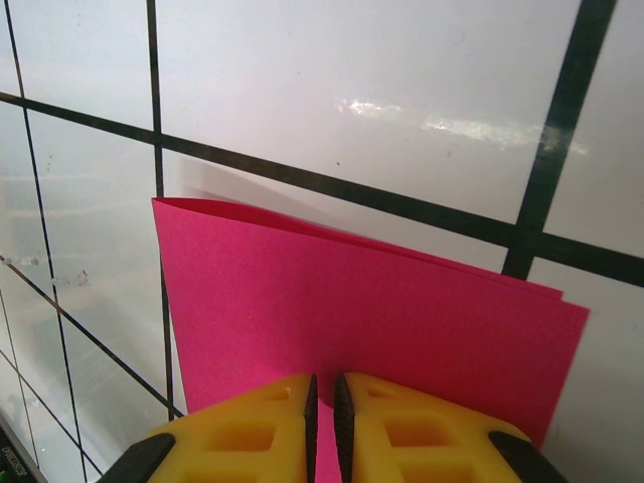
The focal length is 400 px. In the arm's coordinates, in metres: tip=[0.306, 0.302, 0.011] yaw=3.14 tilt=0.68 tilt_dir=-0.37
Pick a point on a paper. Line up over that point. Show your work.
Paper: pixel (352, 303)
Spot straight below the gripper: (331, 391)
Error right in the image ~ 0.007 m
Error up in the image ~ 0.023 m
Image right, in the arm's axes = (cos(yaw), sin(yaw)) = (cos(3.14), sin(3.14)) = (-1.000, 0.002)
Image up, in the arm's axes = (-sin(yaw), cos(yaw)) = (-0.002, -1.000)
Move = error right * image right + error up * image up = 0.007 * (-1.000, 0.002) + 0.023 * (-0.002, -1.000) = (-0.007, -0.023) m
New position = tip + move = (0.306, 0.302) + (-0.007, -0.023) = (0.299, 0.279) m
Length of the move = sqrt((-0.007)**2 + (-0.023)**2) = 0.024 m
Lined up before the move (within 0.02 m)? 0.024 >= 0.02, so no
